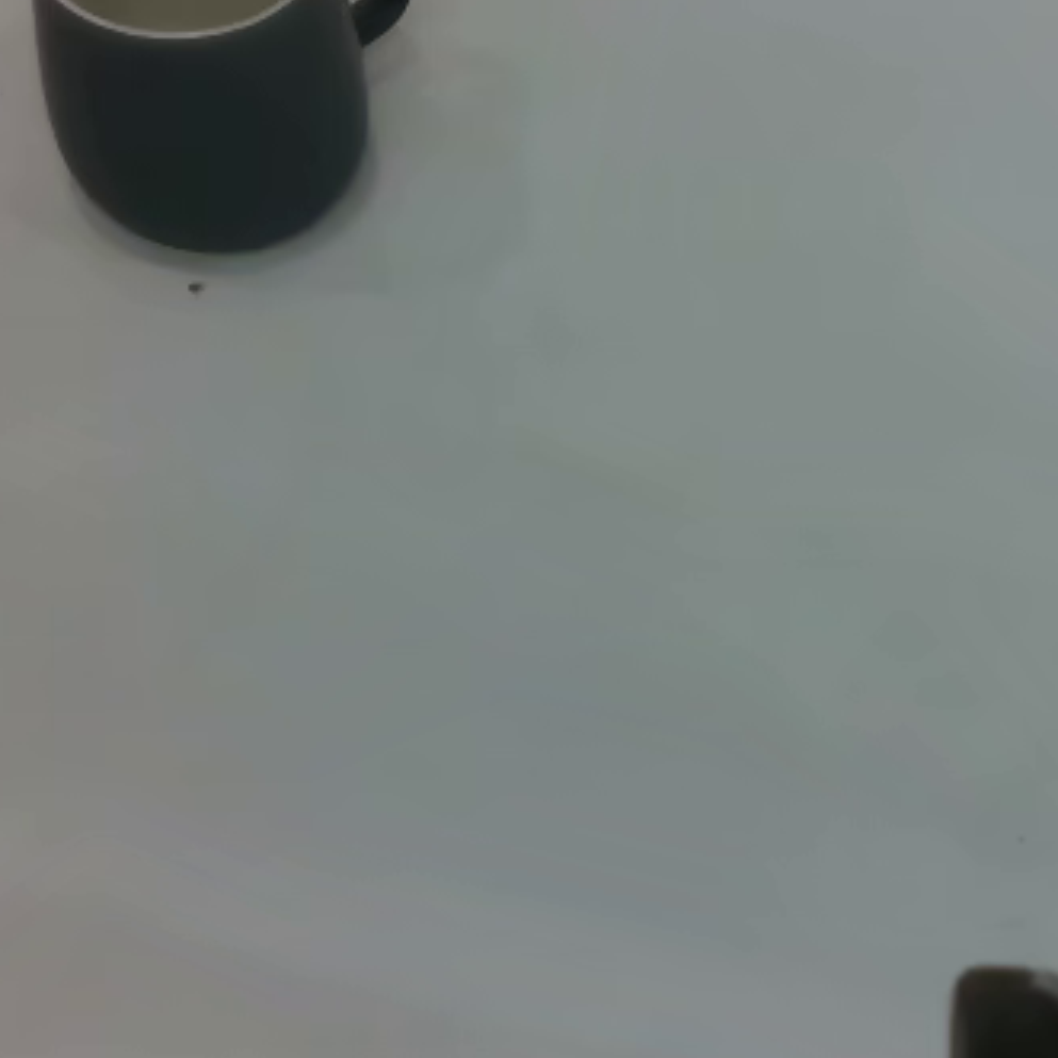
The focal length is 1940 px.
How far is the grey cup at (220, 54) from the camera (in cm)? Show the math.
Actual size ≈ 9.3 cm
Edges: (36, 33), (363, 72)
Apparent size = √((363 − 36)² + (72 − 33)²) = 329 px
Depth = focal length × actual size / apparent size = 1940 × 9.3 / 329 = 54.8 cm
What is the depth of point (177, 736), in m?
0.514
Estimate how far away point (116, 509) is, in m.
0.550
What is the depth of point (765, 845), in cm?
50.6
